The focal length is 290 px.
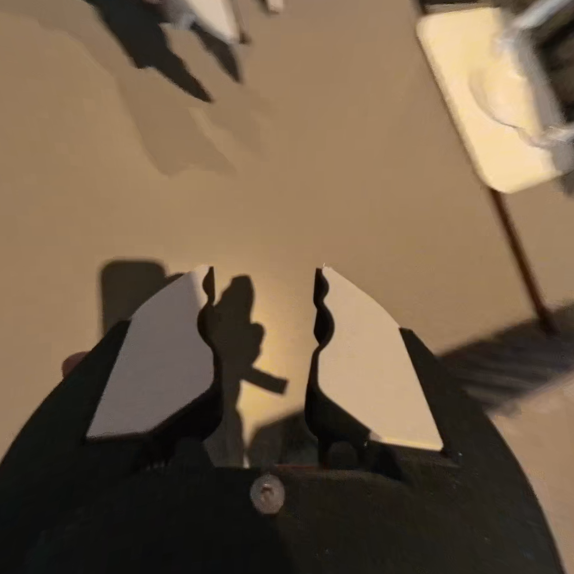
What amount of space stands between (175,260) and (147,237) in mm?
29

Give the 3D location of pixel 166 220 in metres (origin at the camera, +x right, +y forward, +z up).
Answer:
(-0.103, 0.241, 0.056)

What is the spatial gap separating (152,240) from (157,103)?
0.12 m

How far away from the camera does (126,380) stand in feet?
0.23

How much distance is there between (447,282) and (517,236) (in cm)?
12.2

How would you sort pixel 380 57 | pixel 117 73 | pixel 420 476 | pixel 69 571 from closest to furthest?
1. pixel 69 571
2. pixel 420 476
3. pixel 117 73
4. pixel 380 57

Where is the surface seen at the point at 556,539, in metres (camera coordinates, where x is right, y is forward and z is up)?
(0.270, 0.323, -0.257)

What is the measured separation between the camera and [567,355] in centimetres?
29.0

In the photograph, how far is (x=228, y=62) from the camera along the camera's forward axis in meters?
0.28

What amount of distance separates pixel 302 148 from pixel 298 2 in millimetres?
165

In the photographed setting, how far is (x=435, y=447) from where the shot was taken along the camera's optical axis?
0.07 meters

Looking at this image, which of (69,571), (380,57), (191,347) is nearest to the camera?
(69,571)

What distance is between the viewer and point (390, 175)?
0.32 m

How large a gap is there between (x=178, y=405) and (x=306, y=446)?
0.22m

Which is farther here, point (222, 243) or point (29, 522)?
point (222, 243)

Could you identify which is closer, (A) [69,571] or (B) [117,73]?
(A) [69,571]

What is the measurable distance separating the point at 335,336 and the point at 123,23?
33.6 centimetres

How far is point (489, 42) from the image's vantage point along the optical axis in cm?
39.6

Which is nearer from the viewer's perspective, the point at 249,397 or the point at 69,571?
the point at 69,571

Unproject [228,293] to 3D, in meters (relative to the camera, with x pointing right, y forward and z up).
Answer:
(-0.052, 0.250, -0.006)

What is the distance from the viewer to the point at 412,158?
0.34 metres

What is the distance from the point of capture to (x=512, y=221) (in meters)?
0.37

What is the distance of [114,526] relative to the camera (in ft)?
0.14
